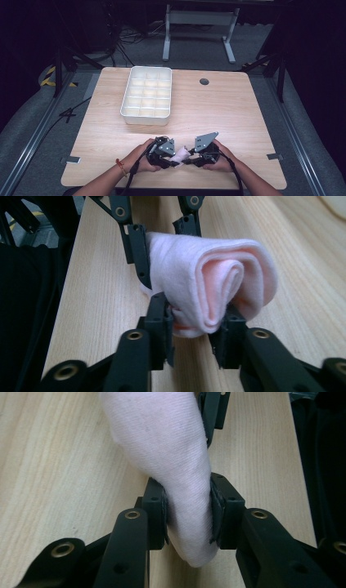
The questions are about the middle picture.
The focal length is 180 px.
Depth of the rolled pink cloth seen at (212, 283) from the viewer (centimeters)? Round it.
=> 7 centimeters
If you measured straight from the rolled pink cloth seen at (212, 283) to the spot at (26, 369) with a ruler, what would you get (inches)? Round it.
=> 6 inches
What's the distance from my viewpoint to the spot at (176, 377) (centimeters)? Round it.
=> 11 centimeters
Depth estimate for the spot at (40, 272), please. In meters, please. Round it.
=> 0.21 meters
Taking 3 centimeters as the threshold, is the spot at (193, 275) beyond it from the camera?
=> yep
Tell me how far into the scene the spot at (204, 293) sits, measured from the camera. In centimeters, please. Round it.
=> 7 centimeters
